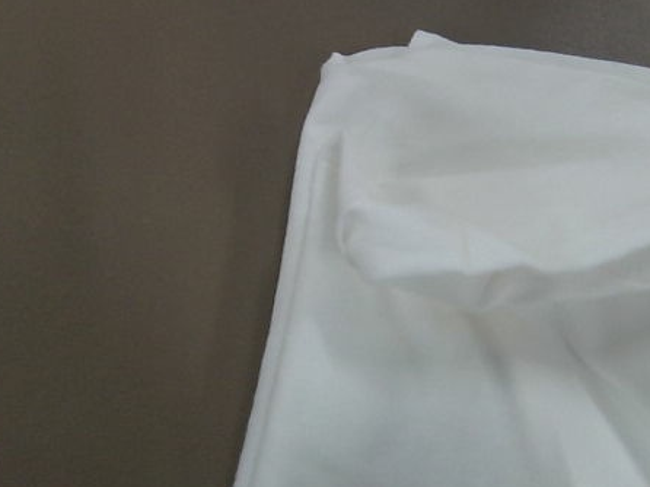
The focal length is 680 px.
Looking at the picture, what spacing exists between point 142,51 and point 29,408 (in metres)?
0.125

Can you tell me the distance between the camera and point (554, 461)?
0.192 metres

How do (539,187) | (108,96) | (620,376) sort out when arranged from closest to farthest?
(620,376)
(539,187)
(108,96)

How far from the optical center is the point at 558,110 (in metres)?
0.229

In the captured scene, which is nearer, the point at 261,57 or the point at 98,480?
the point at 98,480

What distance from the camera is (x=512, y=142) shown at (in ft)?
0.744

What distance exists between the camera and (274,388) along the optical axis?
0.207 metres

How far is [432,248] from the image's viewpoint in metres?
0.217

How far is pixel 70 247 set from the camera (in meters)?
0.226

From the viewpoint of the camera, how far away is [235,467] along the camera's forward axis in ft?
0.665

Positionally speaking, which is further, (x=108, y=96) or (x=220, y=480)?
(x=108, y=96)

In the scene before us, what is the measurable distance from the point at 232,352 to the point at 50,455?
0.060m

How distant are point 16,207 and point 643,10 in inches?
9.08

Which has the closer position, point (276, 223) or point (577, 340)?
point (577, 340)

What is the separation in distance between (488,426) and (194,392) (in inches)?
3.50

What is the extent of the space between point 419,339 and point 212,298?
6.7cm

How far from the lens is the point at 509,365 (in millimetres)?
203

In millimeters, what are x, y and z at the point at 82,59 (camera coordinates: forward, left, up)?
(247, 86, 66)

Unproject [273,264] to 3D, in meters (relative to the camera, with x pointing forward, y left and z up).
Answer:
(0.220, 0.017, -0.007)

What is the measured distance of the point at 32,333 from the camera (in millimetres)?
219

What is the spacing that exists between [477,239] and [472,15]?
0.285 ft

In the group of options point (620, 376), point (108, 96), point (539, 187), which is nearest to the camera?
point (620, 376)

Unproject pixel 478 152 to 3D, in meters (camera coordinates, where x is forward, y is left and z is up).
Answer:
(0.226, -0.052, 0.031)
